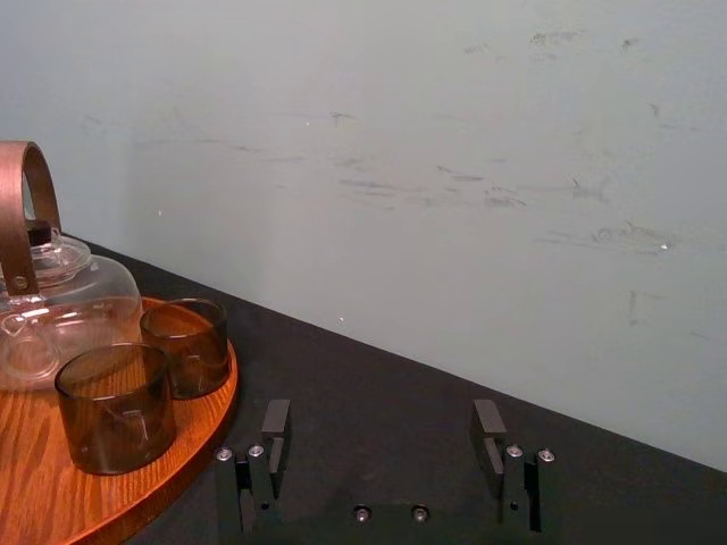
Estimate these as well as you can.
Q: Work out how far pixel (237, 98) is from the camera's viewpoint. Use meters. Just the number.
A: 0.468
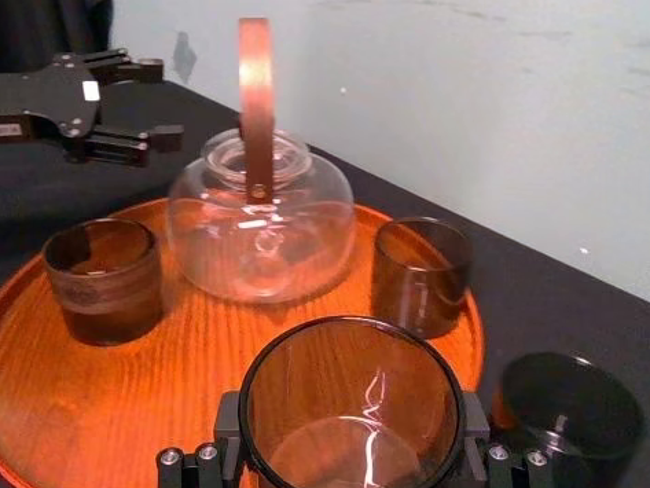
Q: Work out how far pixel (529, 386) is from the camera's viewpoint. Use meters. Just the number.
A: 0.286
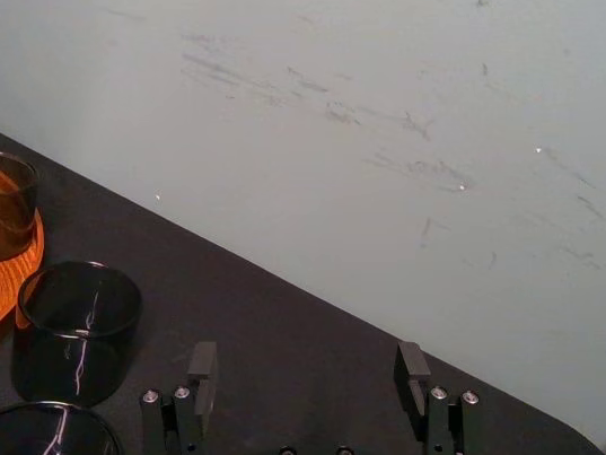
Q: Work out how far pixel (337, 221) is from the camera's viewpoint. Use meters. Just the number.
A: 0.415
